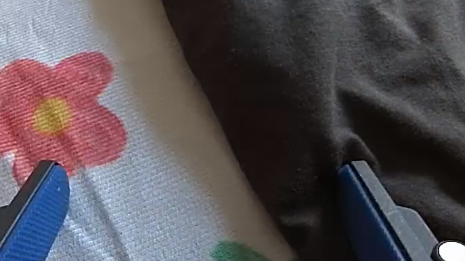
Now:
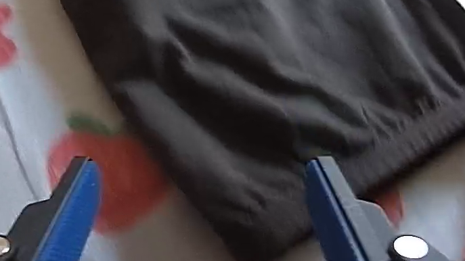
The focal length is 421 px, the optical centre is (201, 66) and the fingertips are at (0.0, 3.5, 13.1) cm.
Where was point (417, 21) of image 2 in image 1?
out of view
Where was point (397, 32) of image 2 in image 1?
out of view
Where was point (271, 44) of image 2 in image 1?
out of view
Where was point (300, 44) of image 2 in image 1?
out of view
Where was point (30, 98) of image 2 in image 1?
[157, 219]
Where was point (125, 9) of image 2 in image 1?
[290, 79]
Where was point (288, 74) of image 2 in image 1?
out of view
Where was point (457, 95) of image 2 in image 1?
out of view
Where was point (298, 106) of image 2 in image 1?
out of view
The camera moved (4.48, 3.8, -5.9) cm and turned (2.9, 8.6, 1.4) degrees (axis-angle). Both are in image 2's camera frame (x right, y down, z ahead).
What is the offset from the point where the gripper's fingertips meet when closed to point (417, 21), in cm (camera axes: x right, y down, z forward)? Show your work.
Same point in image 1: out of view, so can't triangulate
Depth: about 23.6 cm
Right of the camera: about 13.5 cm
Down from the camera: about -2.8 cm
Offset = (right, down, depth) - fingertips = (13.5, -2.8, 23.6) - (0.0, 3.5, 13.1) = (13.5, -6.3, 10.5) cm
Is that point where the fingertips would close? no
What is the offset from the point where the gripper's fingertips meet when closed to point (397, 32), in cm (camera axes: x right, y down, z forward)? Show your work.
Same point in image 1: out of view, so can't triangulate
Depth: about 22.1 cm
Right of the camera: about 11.2 cm
Down from the camera: about -1.9 cm
Offset = (right, down, depth) - fingertips = (11.2, -1.9, 22.1) - (0.0, 3.5, 13.1) = (11.2, -5.4, 9.0) cm
Is that point where the fingertips would close? no
